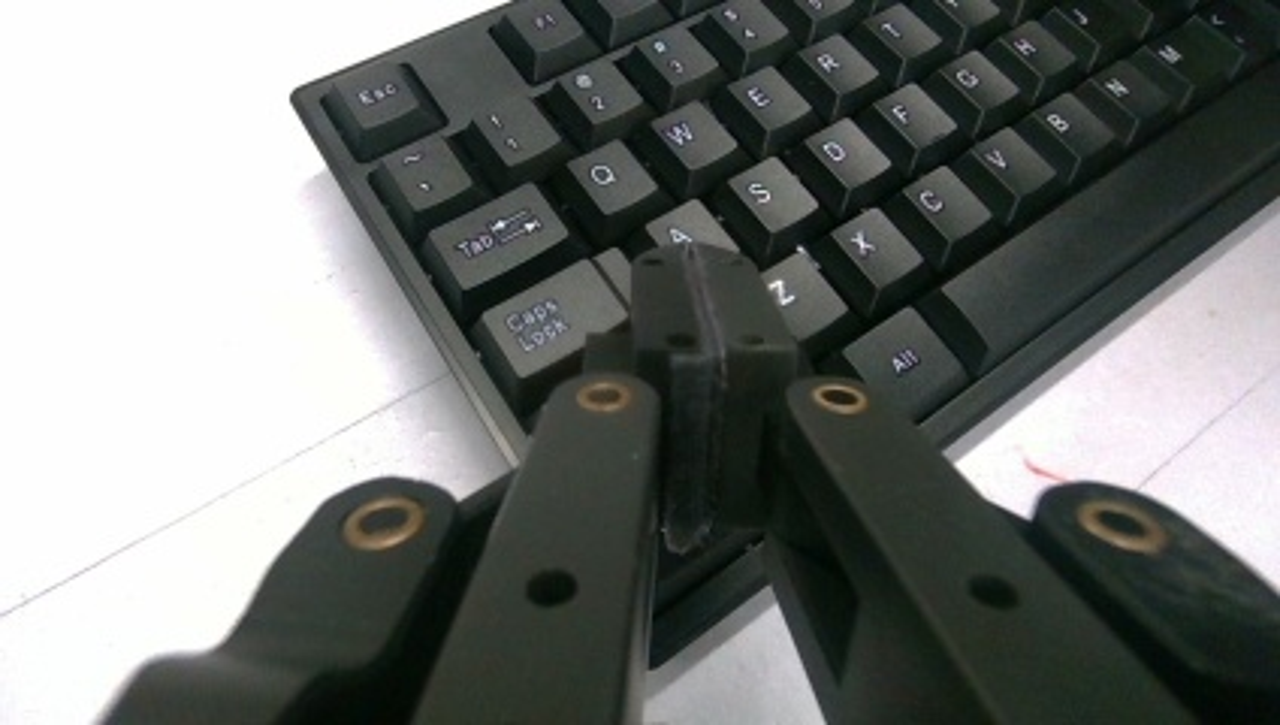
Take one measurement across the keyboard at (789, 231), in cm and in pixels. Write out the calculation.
Physical span ≈ 17.1 cm
Endpoints: (369, 231), (1227, 231)
Span in pixels = 1227 - 369 = 858 px
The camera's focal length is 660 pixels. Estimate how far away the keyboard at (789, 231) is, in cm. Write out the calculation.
Depth = focal length · physical span / span in pixels = 660 · 17.1 / 858 = 13.2 cm
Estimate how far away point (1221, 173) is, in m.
0.133
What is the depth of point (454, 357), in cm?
11.0
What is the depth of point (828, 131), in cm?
12.9
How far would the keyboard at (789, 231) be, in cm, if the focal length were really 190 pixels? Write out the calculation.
Depth = focal length · physical span / span in pixels = 190 · 17.1 / 858 = 3.8 cm
